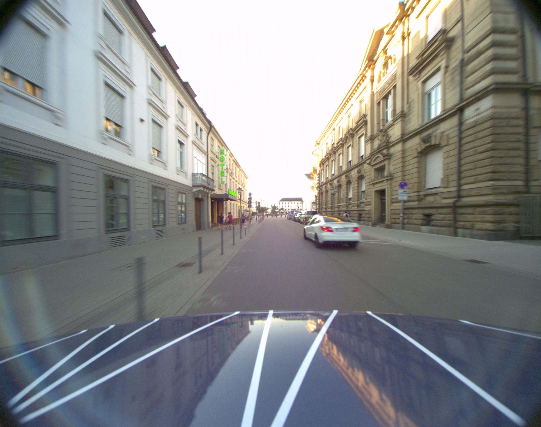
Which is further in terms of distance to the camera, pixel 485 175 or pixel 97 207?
pixel 485 175

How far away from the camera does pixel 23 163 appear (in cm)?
526

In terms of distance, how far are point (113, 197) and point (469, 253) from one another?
1477cm

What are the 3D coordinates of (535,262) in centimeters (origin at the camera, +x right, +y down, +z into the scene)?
(841, 149, 605)

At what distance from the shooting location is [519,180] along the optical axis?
9.01 metres

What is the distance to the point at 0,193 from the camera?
15.8 feet

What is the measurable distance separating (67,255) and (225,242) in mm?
6511

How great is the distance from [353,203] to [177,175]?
20.8 metres

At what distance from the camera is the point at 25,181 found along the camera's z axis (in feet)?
19.8

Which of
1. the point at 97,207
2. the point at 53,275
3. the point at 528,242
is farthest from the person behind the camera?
the point at 528,242

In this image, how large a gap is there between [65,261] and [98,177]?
10.7ft

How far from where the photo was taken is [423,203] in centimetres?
1367

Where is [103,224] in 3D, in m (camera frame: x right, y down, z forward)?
(-6.79, 0.35, 7.66)

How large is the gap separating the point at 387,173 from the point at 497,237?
365 inches

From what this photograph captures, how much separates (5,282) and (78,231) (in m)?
2.25

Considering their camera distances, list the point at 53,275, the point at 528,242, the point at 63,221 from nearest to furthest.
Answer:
the point at 53,275
the point at 63,221
the point at 528,242

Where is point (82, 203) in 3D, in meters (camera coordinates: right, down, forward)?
(-6.82, -0.42, 6.84)

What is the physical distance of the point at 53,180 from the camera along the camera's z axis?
5930 millimetres

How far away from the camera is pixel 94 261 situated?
6.69m

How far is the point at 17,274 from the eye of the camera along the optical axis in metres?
5.05

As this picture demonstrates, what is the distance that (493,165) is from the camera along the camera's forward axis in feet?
29.5

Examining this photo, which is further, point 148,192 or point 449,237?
point 449,237
